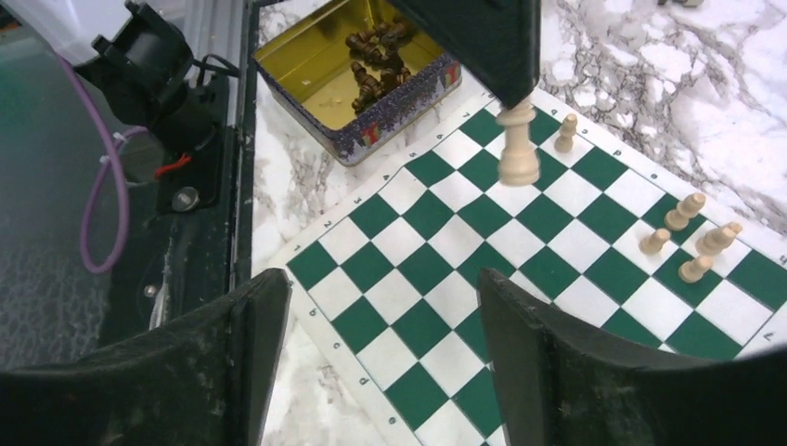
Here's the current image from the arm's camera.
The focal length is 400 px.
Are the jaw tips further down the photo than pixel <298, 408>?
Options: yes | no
no
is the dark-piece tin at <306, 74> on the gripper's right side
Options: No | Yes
No
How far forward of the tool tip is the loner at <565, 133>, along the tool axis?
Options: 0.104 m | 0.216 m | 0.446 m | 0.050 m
0.216 m
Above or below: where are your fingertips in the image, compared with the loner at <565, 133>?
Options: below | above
below
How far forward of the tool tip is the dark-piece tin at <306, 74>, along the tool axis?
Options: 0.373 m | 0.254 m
0.373 m
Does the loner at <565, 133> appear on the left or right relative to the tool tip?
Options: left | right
right
